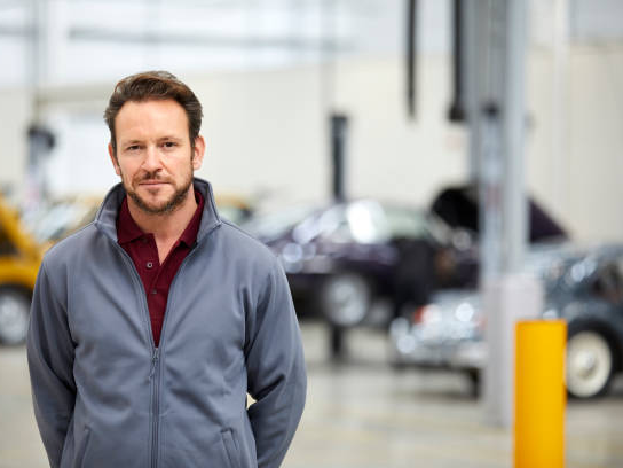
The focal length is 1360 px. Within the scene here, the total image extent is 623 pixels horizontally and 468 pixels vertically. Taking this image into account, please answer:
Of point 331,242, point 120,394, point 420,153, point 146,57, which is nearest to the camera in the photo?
point 120,394

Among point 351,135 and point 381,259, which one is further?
point 351,135

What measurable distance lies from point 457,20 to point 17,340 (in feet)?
31.2

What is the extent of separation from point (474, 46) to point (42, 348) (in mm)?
11043

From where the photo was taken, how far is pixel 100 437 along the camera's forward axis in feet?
11.2

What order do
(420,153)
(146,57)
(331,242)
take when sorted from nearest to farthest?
1. (331,242)
2. (420,153)
3. (146,57)

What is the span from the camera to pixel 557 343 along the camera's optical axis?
751 centimetres

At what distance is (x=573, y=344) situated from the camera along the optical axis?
13034mm

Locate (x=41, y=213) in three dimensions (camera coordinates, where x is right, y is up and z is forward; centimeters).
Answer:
(-437, 32, 2197)

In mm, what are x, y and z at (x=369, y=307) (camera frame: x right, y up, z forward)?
(826, -1055, 19431)

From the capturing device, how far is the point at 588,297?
13254mm

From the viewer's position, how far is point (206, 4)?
3276cm

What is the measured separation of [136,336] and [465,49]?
32.9 feet

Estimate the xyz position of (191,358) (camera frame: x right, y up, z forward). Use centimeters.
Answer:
(-30, -31, 342)

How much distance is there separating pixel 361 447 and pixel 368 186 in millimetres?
17293

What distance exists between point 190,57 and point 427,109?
28.1 feet

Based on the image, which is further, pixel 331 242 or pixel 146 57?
pixel 146 57

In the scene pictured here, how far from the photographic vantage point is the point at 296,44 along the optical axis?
3184 centimetres

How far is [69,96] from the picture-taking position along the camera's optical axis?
28.2 metres

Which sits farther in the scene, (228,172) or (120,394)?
(228,172)

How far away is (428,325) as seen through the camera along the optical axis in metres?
13.7

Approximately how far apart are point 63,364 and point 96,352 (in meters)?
0.19

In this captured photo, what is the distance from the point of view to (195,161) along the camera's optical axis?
3.61 metres
